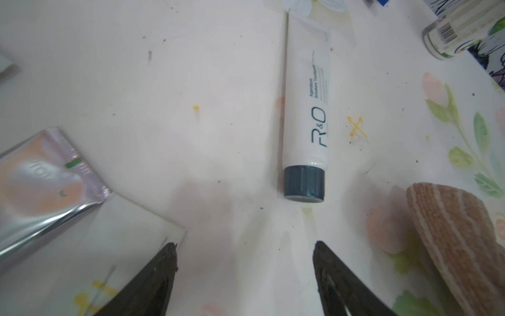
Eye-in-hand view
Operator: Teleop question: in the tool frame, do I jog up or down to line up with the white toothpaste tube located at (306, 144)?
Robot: Up
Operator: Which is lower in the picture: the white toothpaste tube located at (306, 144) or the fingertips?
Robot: The fingertips
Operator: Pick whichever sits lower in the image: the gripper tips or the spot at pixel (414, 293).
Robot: The spot at pixel (414, 293)
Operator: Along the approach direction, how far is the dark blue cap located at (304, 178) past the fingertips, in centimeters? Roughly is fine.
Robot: Approx. 4 centimeters
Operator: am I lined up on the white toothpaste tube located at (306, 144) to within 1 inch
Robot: No
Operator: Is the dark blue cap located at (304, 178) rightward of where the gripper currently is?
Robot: Yes
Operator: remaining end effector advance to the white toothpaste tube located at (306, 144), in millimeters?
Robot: Approx. 56 millimeters
